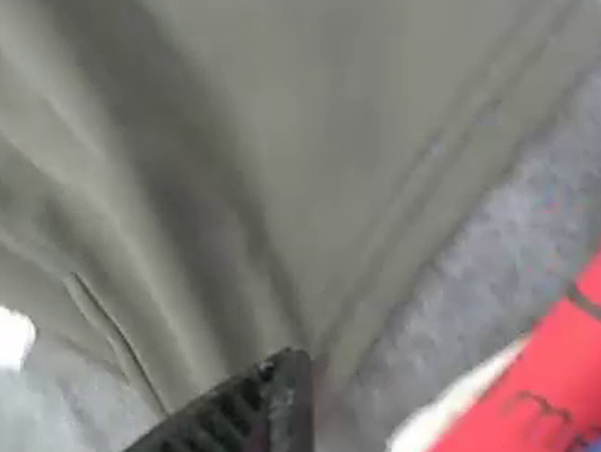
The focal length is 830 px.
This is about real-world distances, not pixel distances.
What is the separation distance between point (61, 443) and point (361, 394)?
0.287ft

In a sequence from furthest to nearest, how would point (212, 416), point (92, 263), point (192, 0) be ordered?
point (92, 263), point (192, 0), point (212, 416)

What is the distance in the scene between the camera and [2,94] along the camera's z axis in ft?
0.69

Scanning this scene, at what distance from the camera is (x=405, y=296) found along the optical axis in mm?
227

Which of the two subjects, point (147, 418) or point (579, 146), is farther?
point (147, 418)

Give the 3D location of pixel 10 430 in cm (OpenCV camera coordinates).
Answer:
(-8.2, 5.9, 24.4)

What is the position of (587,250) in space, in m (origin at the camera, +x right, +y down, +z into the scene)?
(0.079, 0.007, 0.221)

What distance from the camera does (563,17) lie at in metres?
0.20

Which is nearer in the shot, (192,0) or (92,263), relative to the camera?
(192,0)

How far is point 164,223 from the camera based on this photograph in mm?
220

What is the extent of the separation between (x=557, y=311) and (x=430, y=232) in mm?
41

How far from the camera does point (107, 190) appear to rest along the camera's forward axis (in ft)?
0.71

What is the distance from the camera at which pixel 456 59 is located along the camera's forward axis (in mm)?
203

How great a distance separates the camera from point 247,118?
8.27 inches

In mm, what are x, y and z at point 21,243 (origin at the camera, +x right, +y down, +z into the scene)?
(-72, 5, 223)

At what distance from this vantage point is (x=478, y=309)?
0.23 metres

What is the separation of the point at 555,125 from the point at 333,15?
6.3cm

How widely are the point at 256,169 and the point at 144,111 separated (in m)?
0.03

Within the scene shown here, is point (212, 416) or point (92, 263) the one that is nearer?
point (212, 416)

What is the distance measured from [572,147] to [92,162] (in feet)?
0.40

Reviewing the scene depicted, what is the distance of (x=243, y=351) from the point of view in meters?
0.23

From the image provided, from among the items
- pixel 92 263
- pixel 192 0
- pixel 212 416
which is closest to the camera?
pixel 212 416

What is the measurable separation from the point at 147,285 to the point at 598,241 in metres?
0.12
